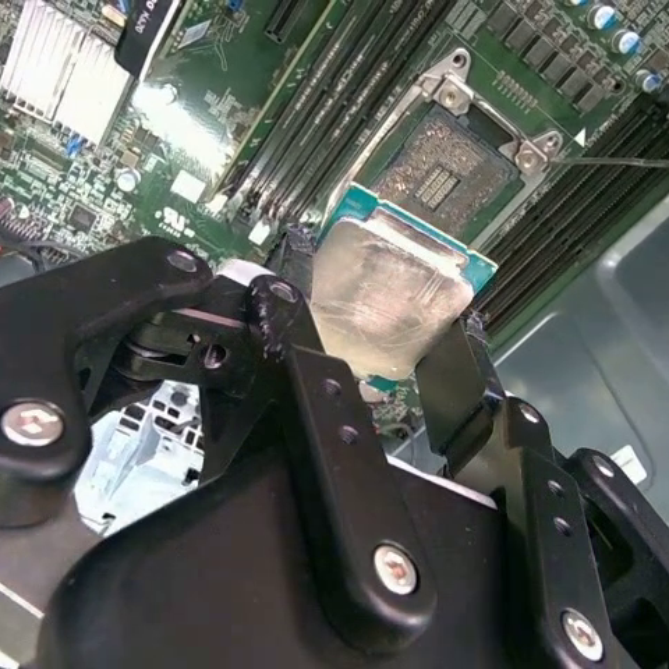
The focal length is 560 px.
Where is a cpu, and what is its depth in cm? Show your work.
Position in the image: (388, 296)
Endpoints: (315, 254), (445, 330)
Size in the image = √((445 - 315)² + (330 - 254)²) = 151 px
Physical size ≈ 4.1 cm
Distance from the camera = focal length · physical size / size in the image = 560 · 4.1 / 151 = 15.2 cm
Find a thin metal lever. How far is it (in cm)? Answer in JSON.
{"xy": [625, 163], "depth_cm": 24.9}
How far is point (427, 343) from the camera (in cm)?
15.3
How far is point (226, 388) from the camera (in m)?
0.108
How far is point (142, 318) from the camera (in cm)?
9.1
